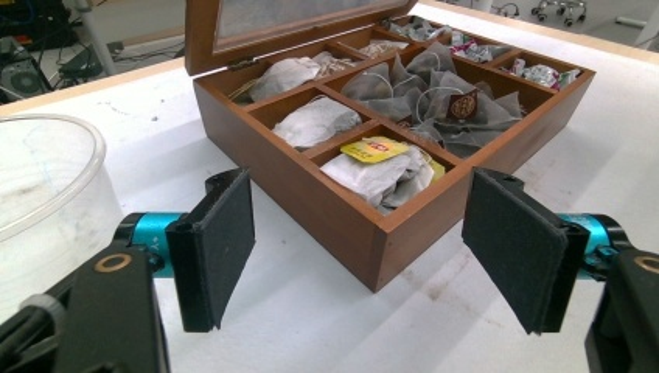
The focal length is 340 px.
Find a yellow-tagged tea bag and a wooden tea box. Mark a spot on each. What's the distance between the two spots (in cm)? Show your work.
Yellow-tagged tea bag: pixel (373, 149), depth ~ 18.6 cm
Wooden tea box: pixel (246, 34), depth ~ 25.6 cm
Offset in the image plane ~ 13.0 cm
Depth offset = 25.6 - 18.6 = 7.0 cm
Straight-line distance = sqrt(offset in the image plane**2 + depth offset**2) = sqrt(13.0**2 + 7.0**2) = 14.8 cm
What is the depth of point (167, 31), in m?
2.25
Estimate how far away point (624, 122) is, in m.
0.32
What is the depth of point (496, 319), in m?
0.17
